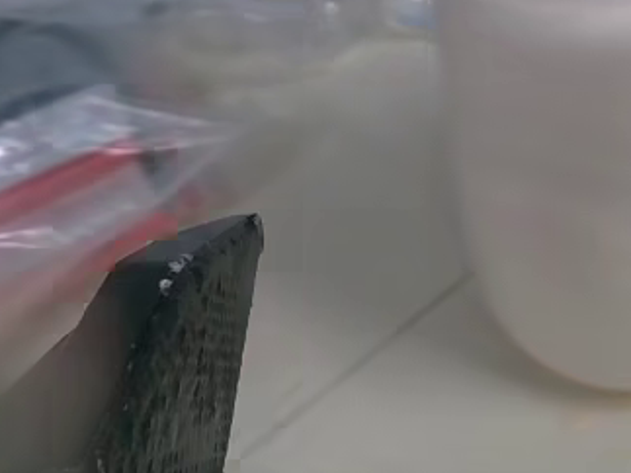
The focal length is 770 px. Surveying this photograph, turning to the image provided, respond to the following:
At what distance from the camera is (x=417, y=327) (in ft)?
1.059

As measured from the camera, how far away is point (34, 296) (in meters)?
0.402

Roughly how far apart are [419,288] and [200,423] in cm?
26.2

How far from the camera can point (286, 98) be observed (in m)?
0.463

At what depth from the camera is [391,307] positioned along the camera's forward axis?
0.335 m

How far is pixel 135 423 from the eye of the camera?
0.065m

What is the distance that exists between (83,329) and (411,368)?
249 mm

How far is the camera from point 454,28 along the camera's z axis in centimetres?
23.0

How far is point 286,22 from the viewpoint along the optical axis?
1.558ft

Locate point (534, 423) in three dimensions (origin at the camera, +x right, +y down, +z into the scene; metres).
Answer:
(0.078, 0.067, 0.274)

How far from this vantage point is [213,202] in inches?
16.66

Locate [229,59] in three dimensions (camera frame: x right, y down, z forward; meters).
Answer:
(-0.054, -0.111, 0.492)

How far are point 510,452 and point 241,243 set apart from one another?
20.2 cm

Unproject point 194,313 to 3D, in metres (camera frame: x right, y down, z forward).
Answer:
(-0.012, 0.007, 0.079)

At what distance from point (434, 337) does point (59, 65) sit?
27.7cm

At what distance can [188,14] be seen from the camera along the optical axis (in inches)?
19.04

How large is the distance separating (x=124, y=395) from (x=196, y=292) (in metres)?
0.018
